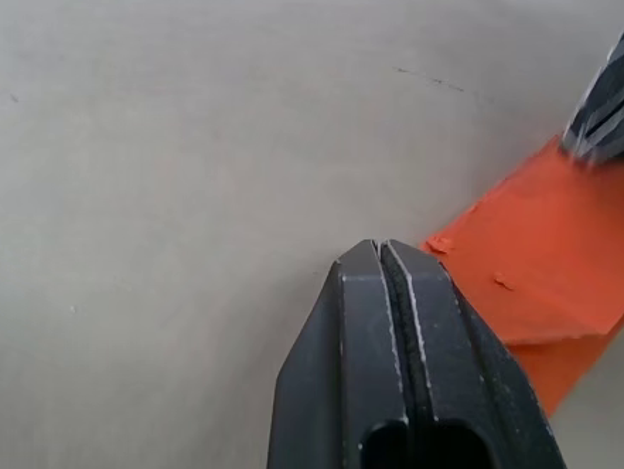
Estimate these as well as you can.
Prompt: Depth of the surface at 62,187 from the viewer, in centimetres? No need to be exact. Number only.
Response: 11

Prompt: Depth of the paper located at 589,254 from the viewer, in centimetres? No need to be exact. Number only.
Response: 11

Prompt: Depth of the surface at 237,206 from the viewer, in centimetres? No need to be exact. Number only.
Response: 12

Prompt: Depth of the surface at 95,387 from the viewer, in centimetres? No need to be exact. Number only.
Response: 9

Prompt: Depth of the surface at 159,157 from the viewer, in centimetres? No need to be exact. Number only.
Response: 12

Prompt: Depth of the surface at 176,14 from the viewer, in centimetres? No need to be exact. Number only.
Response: 15

